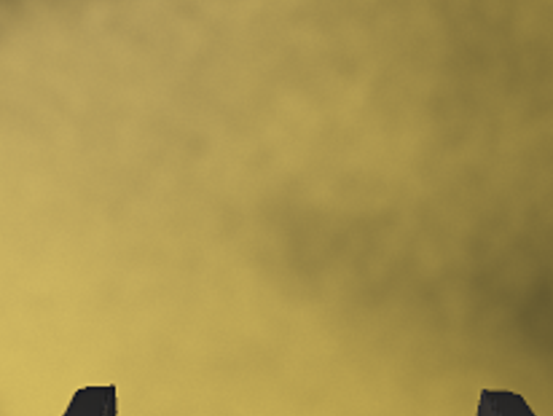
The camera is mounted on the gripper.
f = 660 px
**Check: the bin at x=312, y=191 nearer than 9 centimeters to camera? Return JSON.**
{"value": false}

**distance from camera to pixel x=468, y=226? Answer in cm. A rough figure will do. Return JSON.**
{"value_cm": 19}

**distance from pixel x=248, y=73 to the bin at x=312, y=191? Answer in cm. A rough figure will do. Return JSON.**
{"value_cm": 4}

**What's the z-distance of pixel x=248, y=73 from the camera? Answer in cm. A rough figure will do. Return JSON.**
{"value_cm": 18}

